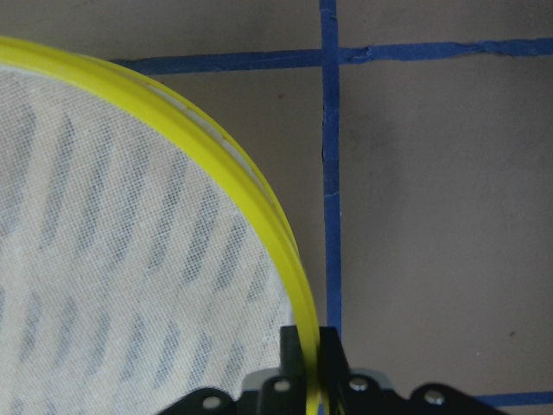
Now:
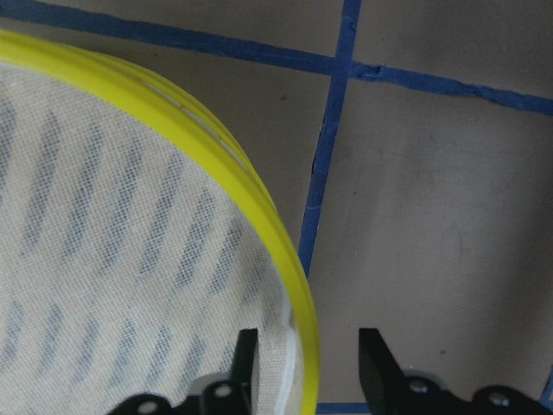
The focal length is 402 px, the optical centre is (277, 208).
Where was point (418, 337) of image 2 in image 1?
[479, 318]
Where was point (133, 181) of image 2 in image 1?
[140, 179]
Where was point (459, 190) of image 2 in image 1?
[485, 152]
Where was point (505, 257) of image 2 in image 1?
out of view
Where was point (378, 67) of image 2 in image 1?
[366, 48]
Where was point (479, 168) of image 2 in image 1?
[502, 125]
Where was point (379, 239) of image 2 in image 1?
[408, 217]
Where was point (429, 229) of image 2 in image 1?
[461, 199]
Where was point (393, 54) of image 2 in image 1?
[379, 32]
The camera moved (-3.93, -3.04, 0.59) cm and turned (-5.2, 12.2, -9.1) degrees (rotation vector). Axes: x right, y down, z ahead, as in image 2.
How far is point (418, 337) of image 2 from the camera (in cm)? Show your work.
Same point in image 1: (479, 318)
Lens distortion: small
With the camera's turn undone = (479, 318) rotated by (5.2, -12.2, 9.1) degrees = (363, 294)
Disparity in x = 363 - 418 = -55 px
Pixels from centre = 363 - 277 = 86 px
Depth = (focal length × move right - pixels from centre × move ahead) / disparity = (402 × (-3.93) - 86 × 0.59) / (-55) = (-1579.86 - 50.74) / (-55) = -1630.6 / (-55) = 29.6 cm
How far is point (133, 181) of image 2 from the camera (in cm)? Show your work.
Same point in image 1: (140, 179)
Lens distortion: small
With the camera's turn undone = (140, 179) rotated by (5.2, -12.2, 9.1) degrees = (43, 106)
Disparity in x = 43 - 133 = -90 px
Pixels from centre = 43 - 277 = -234 px
Depth = (focal length × move right - pixels from centre × move ahead) / disparity = (402 × (-3.93) - (-234) × 0.59) / (-90) = (-1579.86 - (-138.06)) / (-90) = -1441.8 / (-90) = 16.0 cm
